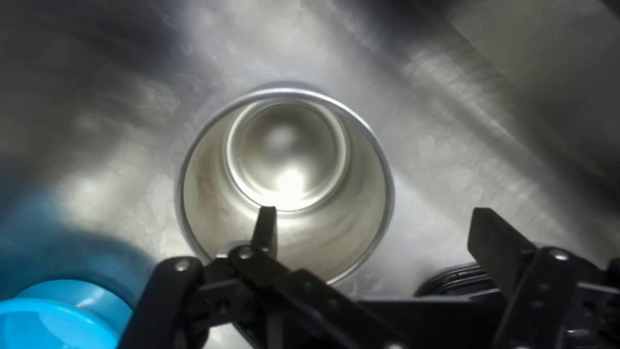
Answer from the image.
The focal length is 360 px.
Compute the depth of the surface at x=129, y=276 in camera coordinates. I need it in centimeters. 25.8 cm
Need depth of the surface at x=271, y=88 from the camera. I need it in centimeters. 22.1 cm
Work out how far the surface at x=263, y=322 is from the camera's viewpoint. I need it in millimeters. 102 mm
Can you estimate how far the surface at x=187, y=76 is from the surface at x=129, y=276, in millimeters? 150 mm
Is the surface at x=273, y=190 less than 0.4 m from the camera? Yes
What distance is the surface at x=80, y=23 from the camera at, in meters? 0.207 m
